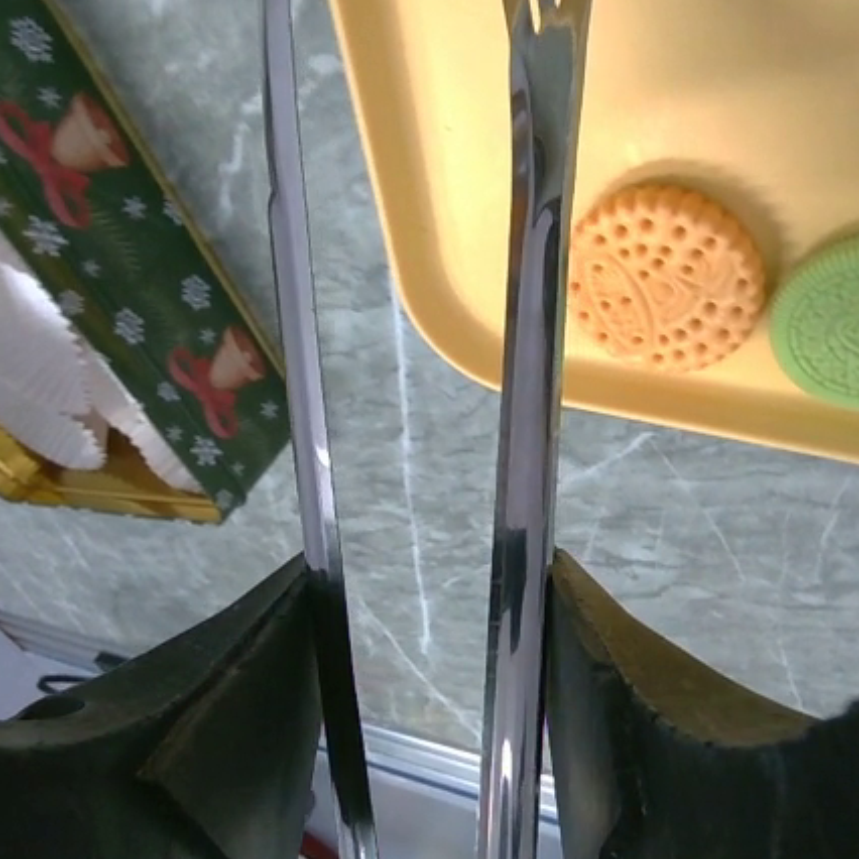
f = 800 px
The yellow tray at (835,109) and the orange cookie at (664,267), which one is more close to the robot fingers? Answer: the orange cookie
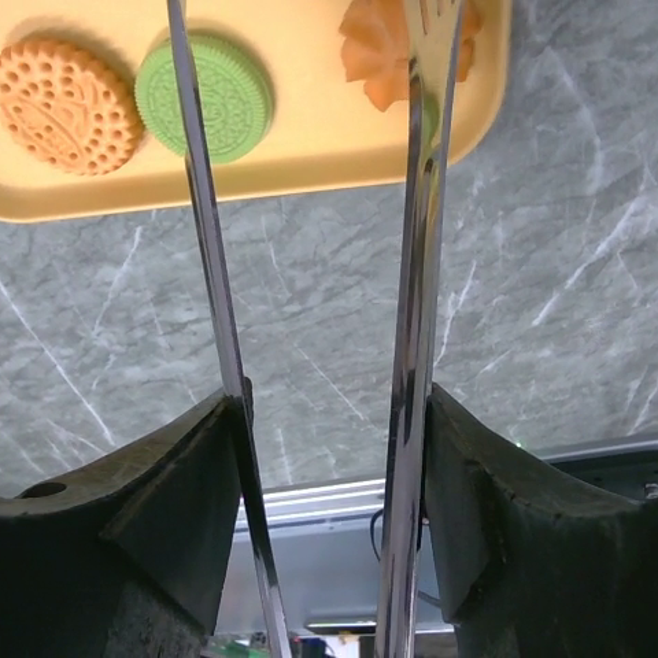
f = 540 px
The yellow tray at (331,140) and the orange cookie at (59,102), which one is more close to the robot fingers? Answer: the yellow tray
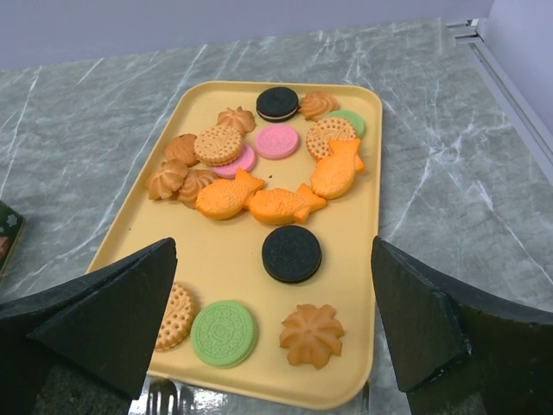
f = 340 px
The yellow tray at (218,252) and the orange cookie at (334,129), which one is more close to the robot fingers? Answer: the yellow tray
